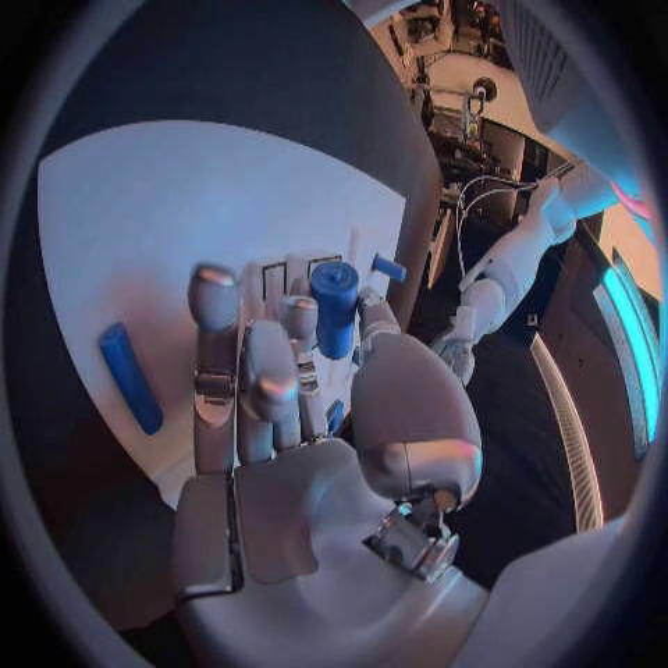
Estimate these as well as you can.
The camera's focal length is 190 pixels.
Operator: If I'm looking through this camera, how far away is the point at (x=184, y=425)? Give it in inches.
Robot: 4.1in
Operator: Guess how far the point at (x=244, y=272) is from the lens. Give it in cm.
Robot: 11.0cm
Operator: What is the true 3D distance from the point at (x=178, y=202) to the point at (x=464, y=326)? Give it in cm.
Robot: 38.3cm
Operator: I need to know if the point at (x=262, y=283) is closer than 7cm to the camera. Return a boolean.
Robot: false
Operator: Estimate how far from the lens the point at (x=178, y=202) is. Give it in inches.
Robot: 2.6in
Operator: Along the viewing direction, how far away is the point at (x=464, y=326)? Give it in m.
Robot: 0.284m
